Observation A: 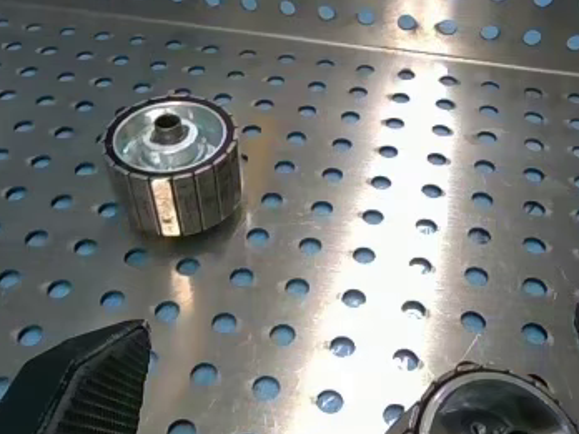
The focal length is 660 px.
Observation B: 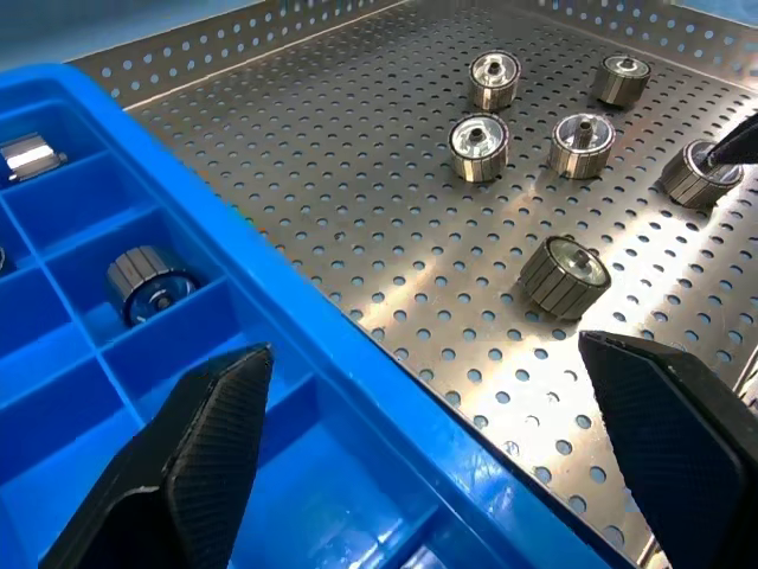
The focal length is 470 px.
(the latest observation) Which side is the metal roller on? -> Right
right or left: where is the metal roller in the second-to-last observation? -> Left
